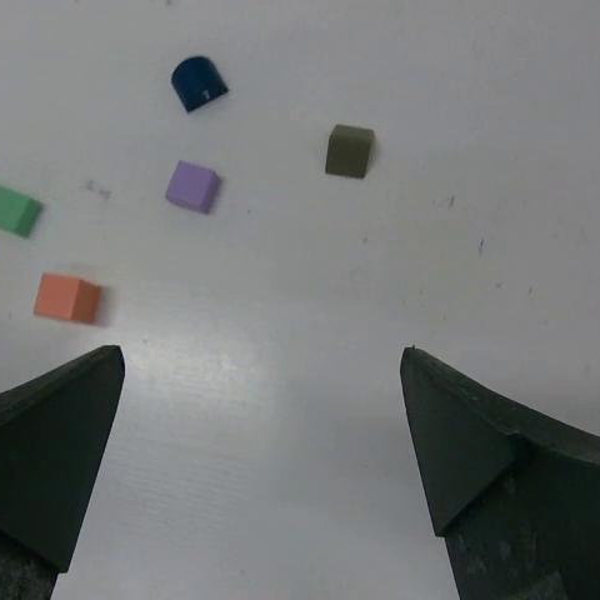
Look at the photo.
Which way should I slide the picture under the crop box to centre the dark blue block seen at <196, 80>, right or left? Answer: Right.
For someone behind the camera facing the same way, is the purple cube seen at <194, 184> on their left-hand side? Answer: Yes.
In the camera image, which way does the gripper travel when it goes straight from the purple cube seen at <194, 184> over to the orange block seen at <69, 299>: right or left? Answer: Left.
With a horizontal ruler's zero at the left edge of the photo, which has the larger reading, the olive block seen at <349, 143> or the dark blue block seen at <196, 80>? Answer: The olive block.
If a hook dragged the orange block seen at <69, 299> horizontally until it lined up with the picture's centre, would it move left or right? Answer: Right.
